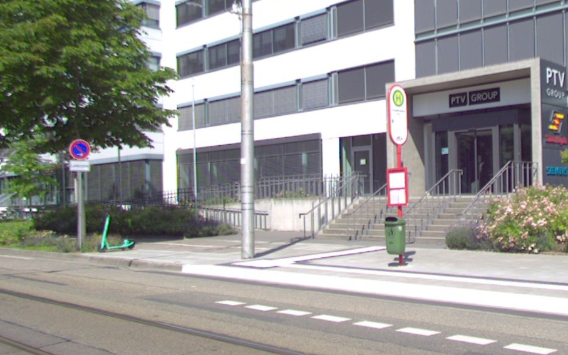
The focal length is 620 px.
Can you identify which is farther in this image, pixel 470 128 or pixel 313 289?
pixel 470 128

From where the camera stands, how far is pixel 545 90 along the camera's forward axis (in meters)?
19.2

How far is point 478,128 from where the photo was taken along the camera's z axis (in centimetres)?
2171

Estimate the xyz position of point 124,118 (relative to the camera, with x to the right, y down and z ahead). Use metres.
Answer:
(-5.02, -1.84, 21.29)

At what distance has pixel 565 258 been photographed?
1217cm

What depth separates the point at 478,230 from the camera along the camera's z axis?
1435cm

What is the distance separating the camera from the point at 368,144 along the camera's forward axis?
3105 centimetres

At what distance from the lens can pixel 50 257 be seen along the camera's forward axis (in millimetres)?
20630

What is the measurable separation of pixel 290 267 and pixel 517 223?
17.8 feet

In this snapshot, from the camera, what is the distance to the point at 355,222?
2059cm

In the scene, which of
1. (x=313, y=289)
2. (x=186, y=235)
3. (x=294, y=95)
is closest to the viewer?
(x=313, y=289)

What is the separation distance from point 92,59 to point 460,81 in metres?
11.9

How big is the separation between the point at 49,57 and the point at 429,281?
15.7m

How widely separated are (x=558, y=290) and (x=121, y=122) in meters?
16.3

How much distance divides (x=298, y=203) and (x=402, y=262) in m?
12.2

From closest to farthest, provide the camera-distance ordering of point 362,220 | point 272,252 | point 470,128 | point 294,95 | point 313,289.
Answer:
point 313,289
point 272,252
point 362,220
point 470,128
point 294,95

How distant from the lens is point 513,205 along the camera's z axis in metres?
14.9

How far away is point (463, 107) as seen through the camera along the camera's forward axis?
73.0 ft

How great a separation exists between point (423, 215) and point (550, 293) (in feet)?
36.1

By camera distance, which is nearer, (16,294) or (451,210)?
(16,294)

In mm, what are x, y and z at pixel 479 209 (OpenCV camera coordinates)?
(5279, 834, 16315)

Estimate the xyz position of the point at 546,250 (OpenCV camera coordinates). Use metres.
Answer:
(5.82, 1.58, 13.14)

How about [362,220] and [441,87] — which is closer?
[362,220]
